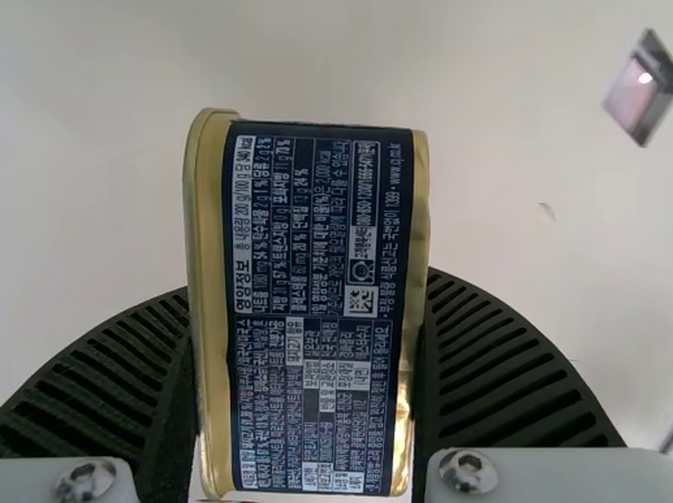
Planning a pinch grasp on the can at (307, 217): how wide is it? roughly 0.048 metres
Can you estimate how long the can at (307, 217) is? roughly 0.081 metres
